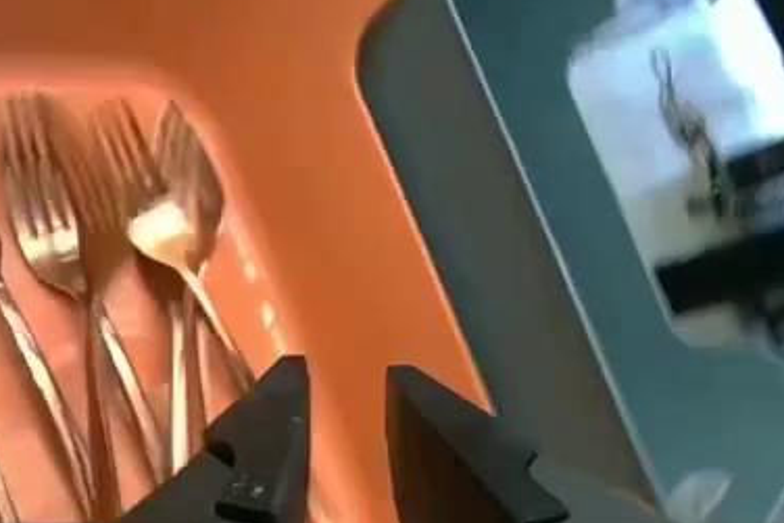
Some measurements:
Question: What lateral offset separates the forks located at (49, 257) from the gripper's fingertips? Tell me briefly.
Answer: That's 8.9 cm to the left.

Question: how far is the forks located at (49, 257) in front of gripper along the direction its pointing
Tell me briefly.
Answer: 11.0 cm in the pointing direction.

